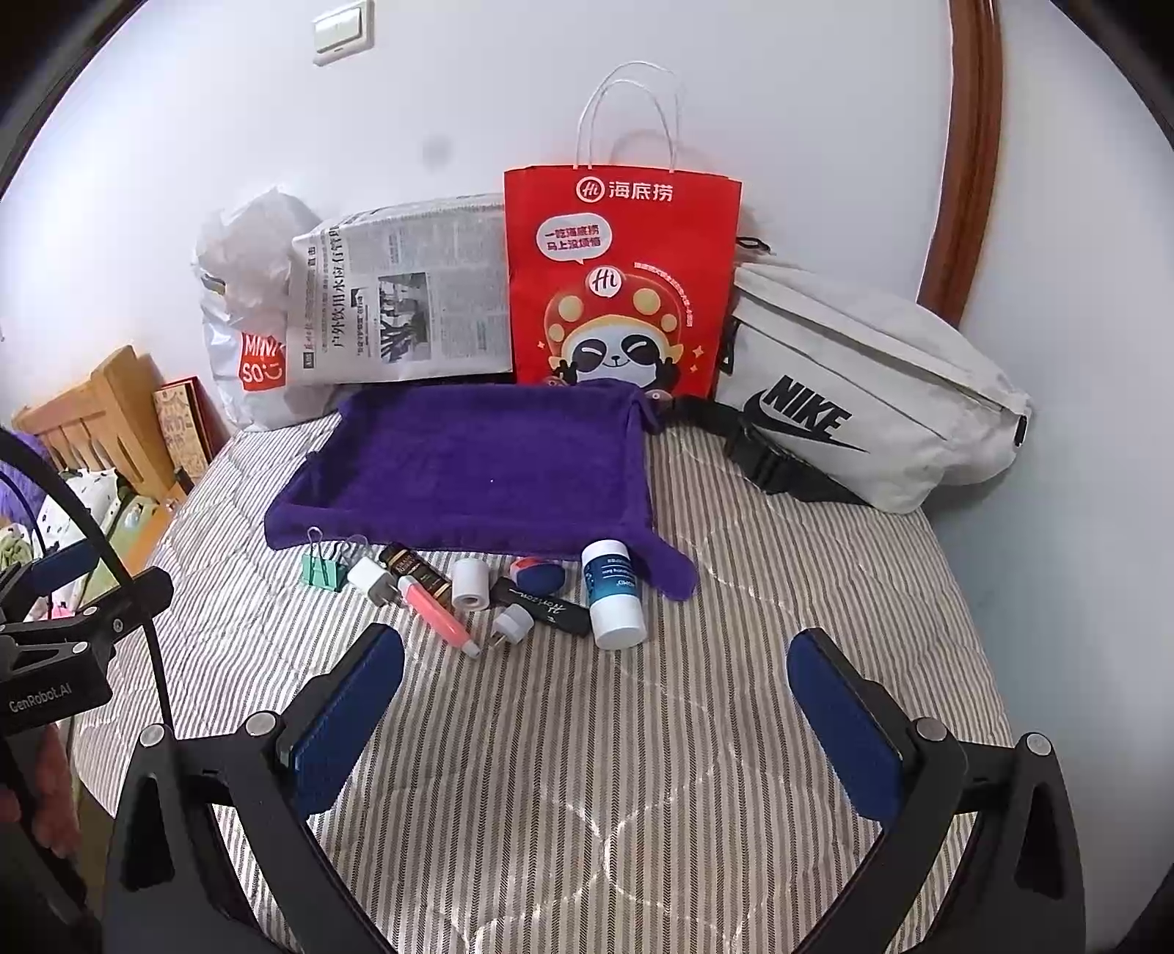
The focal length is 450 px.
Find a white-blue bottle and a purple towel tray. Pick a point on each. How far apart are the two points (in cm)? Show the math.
White-blue bottle: at (613, 595), depth ≈ 30.4 cm
Purple towel tray: at (478, 463), depth ≈ 44.6 cm
Offset in the image plane ≈ 16.7 cm
Depth offset = 44.6 − 30.4 = 14.2 cm
Distance = √(offset in the image plane² + depth offset²) = √(16.7² + 14.2²) = 21.9 cm
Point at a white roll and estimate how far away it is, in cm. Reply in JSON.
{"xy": [470, 584], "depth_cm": 31.8}
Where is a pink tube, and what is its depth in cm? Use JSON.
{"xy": [437, 613], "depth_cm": 31.1}
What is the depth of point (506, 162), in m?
0.411
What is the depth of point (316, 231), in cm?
37.9
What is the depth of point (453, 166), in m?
0.412
